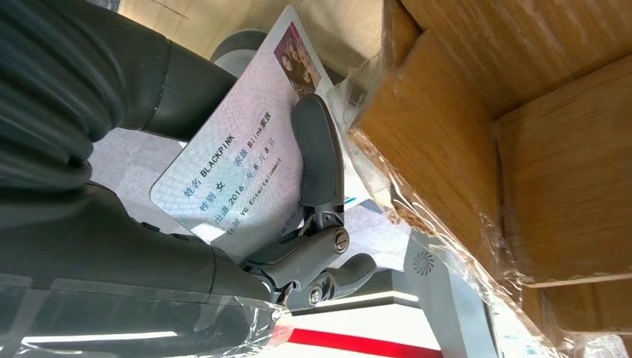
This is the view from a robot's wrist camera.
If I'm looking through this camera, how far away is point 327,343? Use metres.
Roughly 0.825 m
